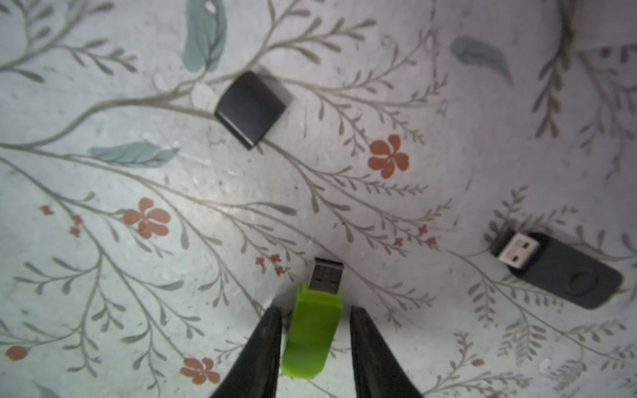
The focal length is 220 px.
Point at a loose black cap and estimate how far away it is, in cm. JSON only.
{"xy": [250, 108], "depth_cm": 6.5}
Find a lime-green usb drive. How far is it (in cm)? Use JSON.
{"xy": [312, 331], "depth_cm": 8.9}
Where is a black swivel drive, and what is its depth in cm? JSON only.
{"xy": [558, 268], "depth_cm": 8.6}
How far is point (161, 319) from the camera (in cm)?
9.5
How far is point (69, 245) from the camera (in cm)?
8.3
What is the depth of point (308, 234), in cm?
8.6
